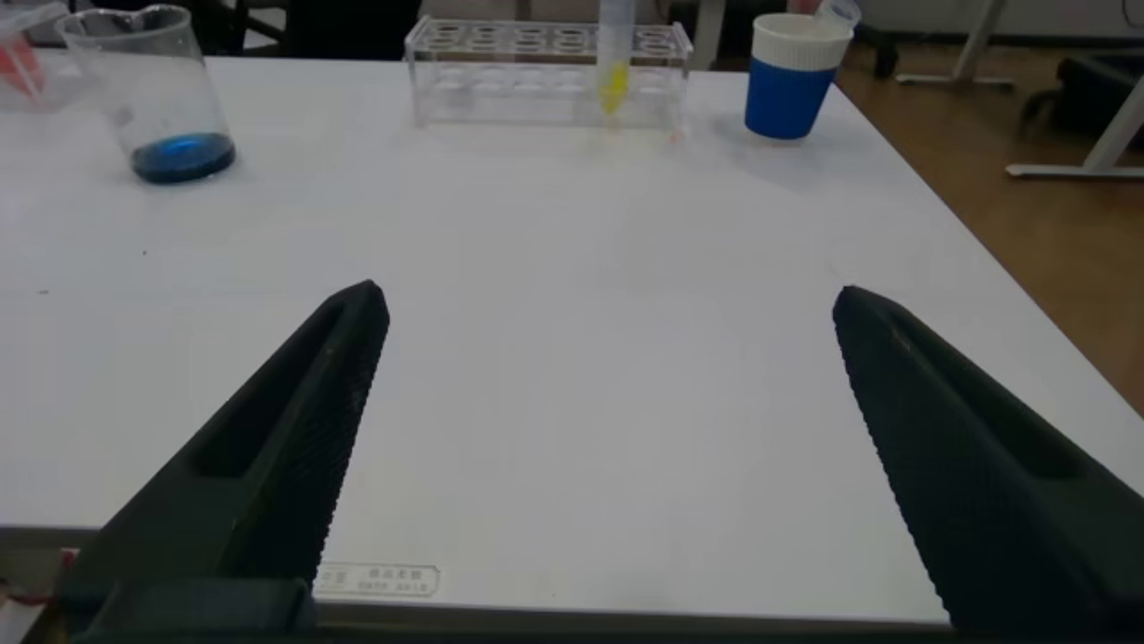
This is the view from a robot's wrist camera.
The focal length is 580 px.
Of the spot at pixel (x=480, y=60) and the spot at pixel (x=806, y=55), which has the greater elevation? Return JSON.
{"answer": "spot at pixel (x=806, y=55)"}
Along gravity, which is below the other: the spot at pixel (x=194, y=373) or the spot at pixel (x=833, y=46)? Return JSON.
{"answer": "spot at pixel (x=194, y=373)"}
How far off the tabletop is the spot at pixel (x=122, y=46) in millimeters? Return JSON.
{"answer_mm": 99}
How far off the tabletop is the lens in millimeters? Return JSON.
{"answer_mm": 226}
